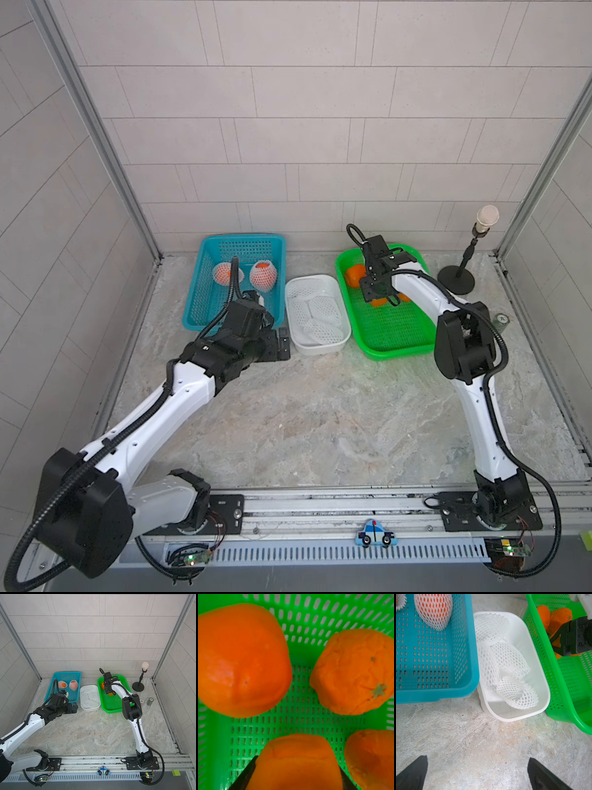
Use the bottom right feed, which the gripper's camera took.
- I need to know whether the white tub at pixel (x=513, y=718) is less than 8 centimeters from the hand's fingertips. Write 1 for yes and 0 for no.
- 0
